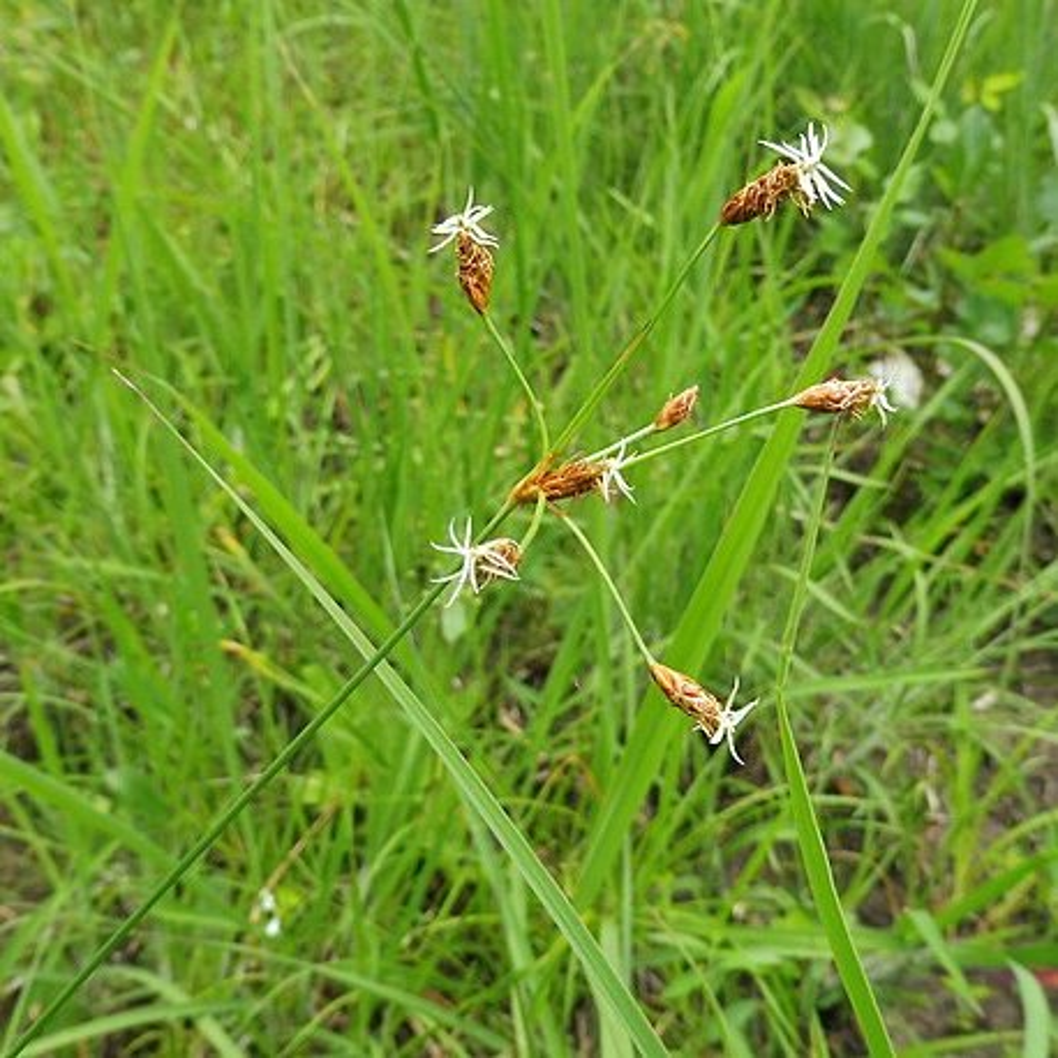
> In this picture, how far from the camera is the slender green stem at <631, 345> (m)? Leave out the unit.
0.249
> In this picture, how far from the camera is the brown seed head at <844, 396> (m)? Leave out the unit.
0.251
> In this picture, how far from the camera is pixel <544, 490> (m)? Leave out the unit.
0.240
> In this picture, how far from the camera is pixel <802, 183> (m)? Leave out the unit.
0.249
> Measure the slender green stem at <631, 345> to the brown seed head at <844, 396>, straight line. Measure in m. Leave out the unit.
0.026
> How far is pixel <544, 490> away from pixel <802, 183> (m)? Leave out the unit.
0.049
